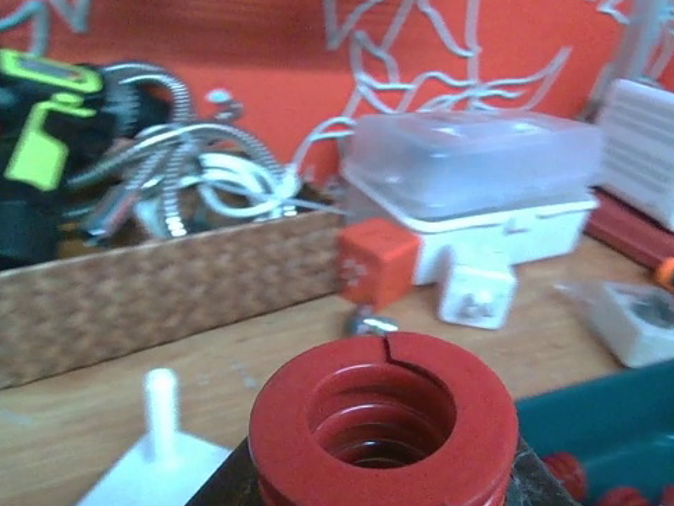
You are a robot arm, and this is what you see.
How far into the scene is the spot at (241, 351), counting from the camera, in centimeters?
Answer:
41.6 cm.
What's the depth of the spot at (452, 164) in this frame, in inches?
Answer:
Roughly 18.8 in.
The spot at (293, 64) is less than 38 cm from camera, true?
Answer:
no
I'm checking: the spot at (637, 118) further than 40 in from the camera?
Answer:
no
